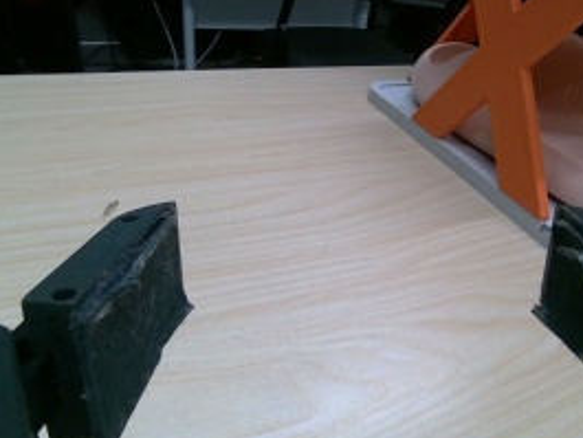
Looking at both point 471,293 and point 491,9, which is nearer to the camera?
point 471,293

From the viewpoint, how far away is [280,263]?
24.8cm

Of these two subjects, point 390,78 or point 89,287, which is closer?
point 89,287

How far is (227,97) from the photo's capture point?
41.7 centimetres

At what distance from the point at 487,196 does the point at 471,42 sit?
20.7 centimetres

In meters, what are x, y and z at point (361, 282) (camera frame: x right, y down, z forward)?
(0.036, 0.032, 0.240)

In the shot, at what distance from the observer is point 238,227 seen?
0.27m

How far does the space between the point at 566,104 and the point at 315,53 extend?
940 millimetres

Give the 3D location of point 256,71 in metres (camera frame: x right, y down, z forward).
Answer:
(-0.035, -0.148, 0.478)

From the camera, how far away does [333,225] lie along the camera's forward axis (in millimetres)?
277

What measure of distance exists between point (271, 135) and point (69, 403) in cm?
30.9

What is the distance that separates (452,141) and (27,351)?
1.102ft

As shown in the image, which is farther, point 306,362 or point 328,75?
point 328,75

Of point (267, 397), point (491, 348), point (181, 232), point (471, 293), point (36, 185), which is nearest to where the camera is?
point (267, 397)

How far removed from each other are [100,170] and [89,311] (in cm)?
26.2

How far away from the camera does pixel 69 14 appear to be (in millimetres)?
1470

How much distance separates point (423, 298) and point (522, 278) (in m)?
0.06

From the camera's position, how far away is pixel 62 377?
0.07 m

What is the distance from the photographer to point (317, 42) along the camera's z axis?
4.258 feet

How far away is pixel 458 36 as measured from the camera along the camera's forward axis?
438 mm

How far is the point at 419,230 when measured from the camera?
279 millimetres

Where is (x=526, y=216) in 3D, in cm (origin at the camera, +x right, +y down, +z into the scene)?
(14.3, -0.1, 28.0)

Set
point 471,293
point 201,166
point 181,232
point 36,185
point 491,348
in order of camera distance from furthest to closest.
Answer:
point 201,166, point 36,185, point 181,232, point 471,293, point 491,348
